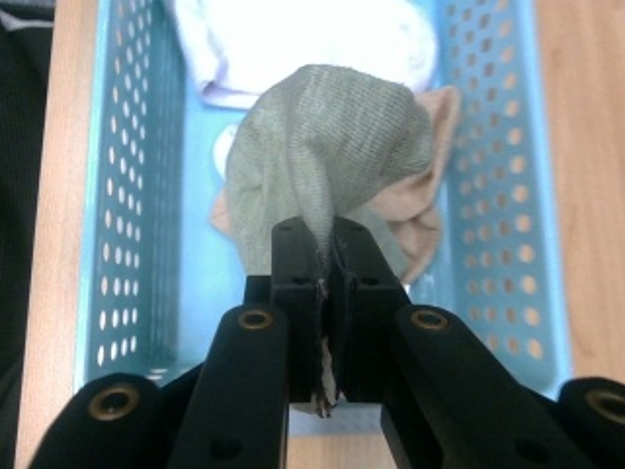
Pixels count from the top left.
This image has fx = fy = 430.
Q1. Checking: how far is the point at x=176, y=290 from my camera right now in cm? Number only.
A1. 24.9

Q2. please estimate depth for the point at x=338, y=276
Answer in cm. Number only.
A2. 8.7

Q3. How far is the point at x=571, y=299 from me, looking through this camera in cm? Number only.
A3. 29.4

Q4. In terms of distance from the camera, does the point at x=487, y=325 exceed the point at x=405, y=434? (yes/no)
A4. yes

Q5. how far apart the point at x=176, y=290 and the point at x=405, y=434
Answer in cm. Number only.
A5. 20.2

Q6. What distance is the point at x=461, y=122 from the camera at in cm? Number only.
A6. 27.1

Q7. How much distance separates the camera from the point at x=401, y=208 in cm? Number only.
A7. 25.9

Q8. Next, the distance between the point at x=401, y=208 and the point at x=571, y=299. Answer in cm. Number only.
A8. 13.6

